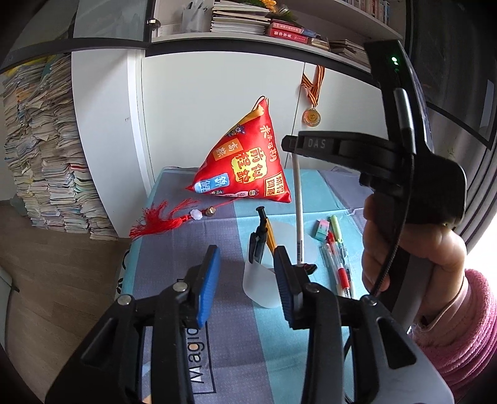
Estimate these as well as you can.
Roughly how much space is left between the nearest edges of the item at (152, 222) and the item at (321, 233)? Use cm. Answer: Approx. 21.9 centimeters
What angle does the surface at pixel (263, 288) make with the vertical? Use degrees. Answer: Approx. 0°
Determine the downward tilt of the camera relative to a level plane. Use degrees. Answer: Approx. 40°
